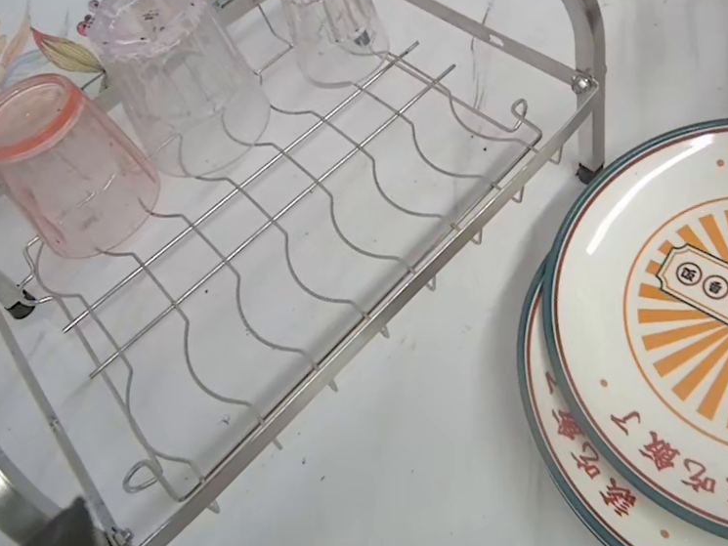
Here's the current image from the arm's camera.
(1) Need the camera-distance difference: the spot at (526, 280) minus the spot at (662, 375).
1. 163 mm
2. 101 mm
3. 63 mm
Solution: 3
(2) Depth of the spot at (726, 348) from the viewer?
1. 321 mm
2. 1234 mm
3. 163 mm
4. 629 mm
Solution: 1
(3) please estimate depth for the spot at (92, 370)
1. 608 mm
2. 429 mm
Solution: 2
(4) Compare the depth of the spot at (352, 126) and the spot at (105, 376). Which is farther?
1. the spot at (105, 376)
2. the spot at (352, 126)
Solution: 2
(5) Estimate depth: the spot at (233, 293).
1. 921 mm
2. 1966 mm
3. 431 mm
Solution: 3
